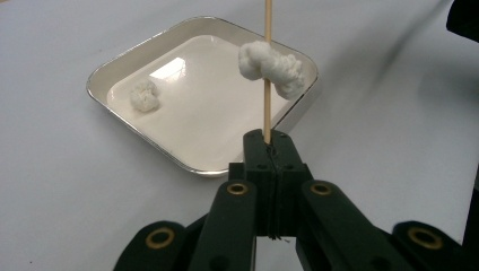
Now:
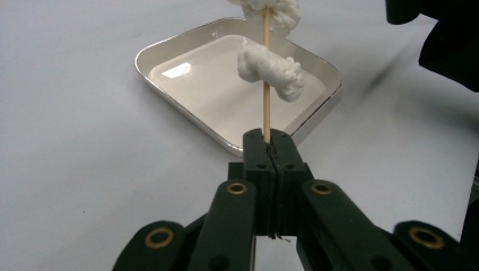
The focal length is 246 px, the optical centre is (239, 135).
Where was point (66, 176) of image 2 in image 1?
[14, 222]
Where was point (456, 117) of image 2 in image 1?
[457, 97]
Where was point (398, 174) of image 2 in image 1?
[387, 174]
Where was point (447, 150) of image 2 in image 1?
[446, 138]
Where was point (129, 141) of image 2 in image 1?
[85, 173]
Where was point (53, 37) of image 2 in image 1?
[10, 65]
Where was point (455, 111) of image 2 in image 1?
[456, 88]
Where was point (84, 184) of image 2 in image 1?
[34, 228]
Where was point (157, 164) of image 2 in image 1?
[114, 195]
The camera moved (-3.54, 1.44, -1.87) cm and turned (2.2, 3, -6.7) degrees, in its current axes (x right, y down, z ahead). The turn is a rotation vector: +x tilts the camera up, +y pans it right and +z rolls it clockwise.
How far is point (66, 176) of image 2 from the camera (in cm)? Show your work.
Match in image 1: (14, 222)
Lens distortion: small
Corrected for the turn = (14, 222) rotated by (-2.2, -3, 6.7) degrees = (-24, 208)
Shift in x = -24 - 66 = -90 px
Pixels from centre = -24 - 239 = -263 px
Depth = (focal length * move right - pixels from centre * move ahead) / shift = (246 * (-3.54) - (-263) * (-1.87)) / (-90) = (-870.84 - 491.81) / (-90) = -1362.65 / (-90) = 15.1 cm
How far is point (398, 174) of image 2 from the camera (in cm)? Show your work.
Match in image 1: (387, 174)
Lens distortion: small
Corrected for the turn = (387, 174) rotated by (-2.2, -3, 6.7) degrees = (365, 198)
Shift in x = 365 - 398 = -33 px
Pixels from centre = 365 - 239 = 126 px
Depth = (focal length * move right - pixels from centre * move ahead) / shift = (246 * (-3.54) - 126 * (-1.87)) / (-33) = (-870.84 - (-235.62)) / (-33) = -635.22 / (-33) = 19.2 cm
